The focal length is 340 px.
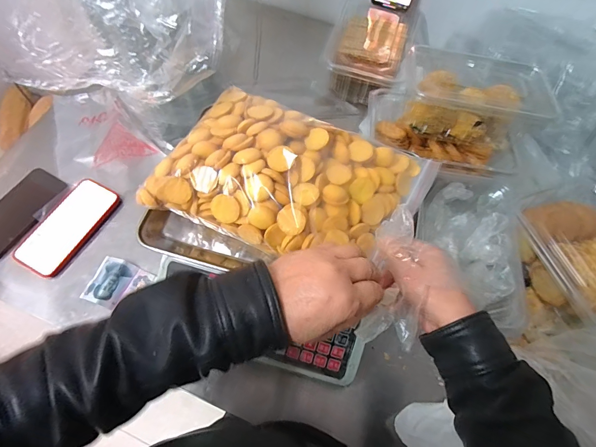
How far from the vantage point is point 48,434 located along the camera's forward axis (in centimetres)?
19.9

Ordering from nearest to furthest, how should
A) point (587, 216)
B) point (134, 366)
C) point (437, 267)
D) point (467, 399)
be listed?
point (134, 366), point (467, 399), point (437, 267), point (587, 216)

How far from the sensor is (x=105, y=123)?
62.7cm

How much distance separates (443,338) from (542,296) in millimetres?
303

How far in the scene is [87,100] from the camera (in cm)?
64.6

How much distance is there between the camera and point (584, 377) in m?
0.350

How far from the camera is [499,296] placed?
0.427 meters

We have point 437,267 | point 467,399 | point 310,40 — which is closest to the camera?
point 467,399

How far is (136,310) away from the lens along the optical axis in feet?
0.755

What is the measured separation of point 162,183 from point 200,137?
0.215 ft

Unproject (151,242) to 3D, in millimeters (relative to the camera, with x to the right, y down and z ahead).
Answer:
(-176, 23, 404)

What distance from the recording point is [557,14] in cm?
62.3

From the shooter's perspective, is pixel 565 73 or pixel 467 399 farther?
pixel 565 73

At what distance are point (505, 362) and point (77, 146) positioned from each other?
70.1cm

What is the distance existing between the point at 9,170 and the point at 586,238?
0.982 meters

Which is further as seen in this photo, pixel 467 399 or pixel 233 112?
pixel 233 112

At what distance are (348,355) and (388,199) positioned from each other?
201mm

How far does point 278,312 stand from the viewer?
0.230 metres

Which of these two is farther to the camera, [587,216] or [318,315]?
[587,216]

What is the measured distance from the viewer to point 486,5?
2.144 feet

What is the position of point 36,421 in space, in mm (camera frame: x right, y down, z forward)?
(-153, 116, 199)

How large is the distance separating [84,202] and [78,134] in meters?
0.159

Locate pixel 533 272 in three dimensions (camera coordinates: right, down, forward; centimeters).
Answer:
(34.5, 7.2, 49.8)
